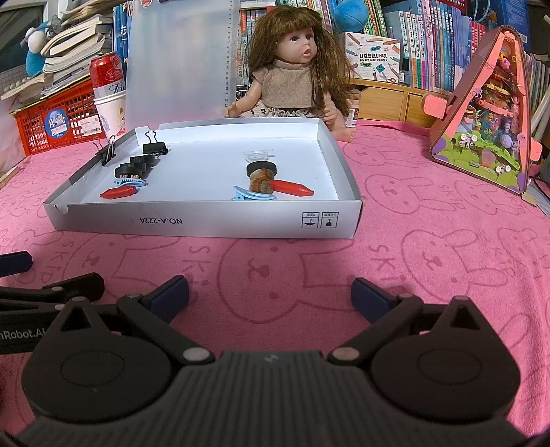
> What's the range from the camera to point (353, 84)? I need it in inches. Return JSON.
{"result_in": 16.6}
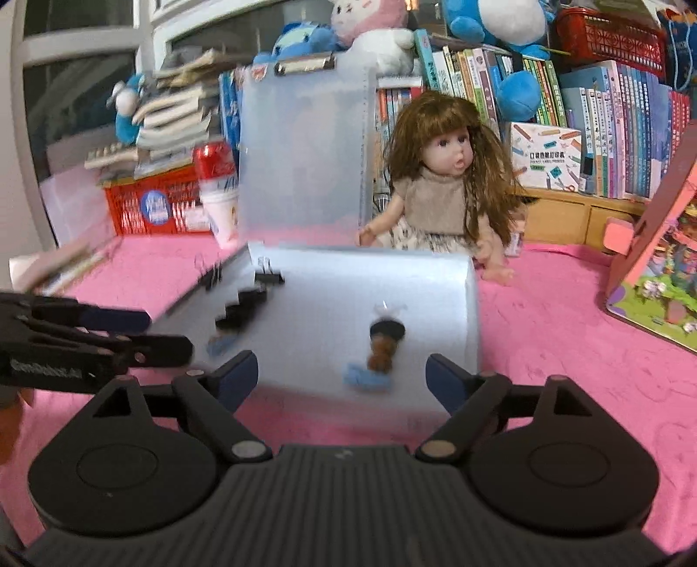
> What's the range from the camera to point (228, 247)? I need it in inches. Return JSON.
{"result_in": 20.5}
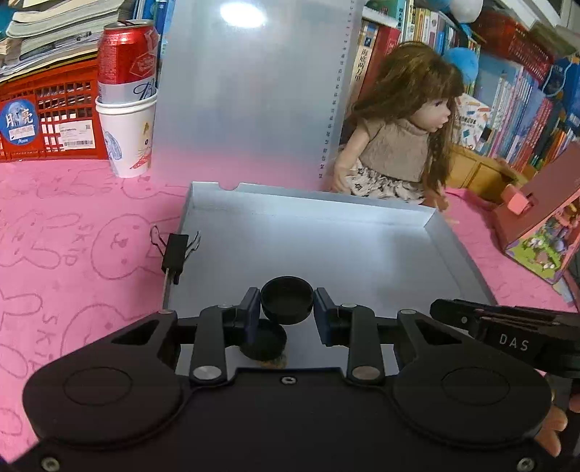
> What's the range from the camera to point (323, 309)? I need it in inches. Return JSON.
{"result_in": 4.4}
